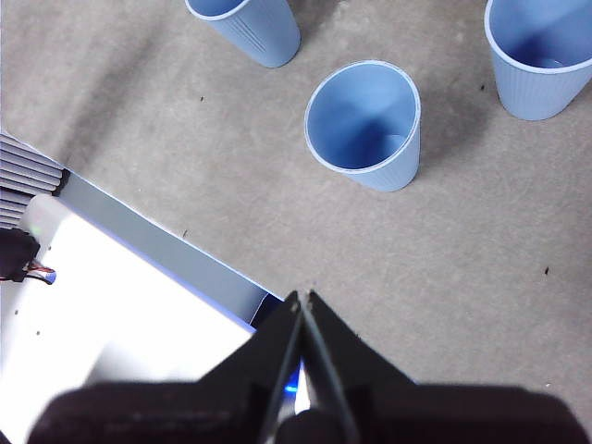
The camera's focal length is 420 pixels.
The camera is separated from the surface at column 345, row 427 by 8 cm.
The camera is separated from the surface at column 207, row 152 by 47 cm.
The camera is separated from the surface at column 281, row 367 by 9 cm.
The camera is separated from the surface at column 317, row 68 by 44 cm.
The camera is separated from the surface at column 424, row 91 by 39 cm.
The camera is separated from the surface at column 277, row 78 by 46 cm.
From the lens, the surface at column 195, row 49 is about 51 cm away.
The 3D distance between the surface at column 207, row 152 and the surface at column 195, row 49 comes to 14 cm.
